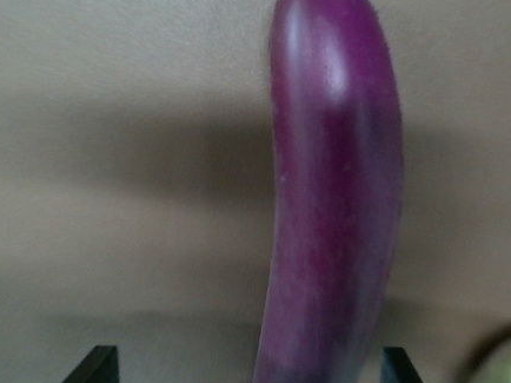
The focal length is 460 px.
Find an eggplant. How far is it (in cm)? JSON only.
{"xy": [337, 112], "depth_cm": 12.5}
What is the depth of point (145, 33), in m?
0.144
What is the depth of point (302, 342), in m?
0.150
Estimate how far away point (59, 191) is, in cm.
15.6
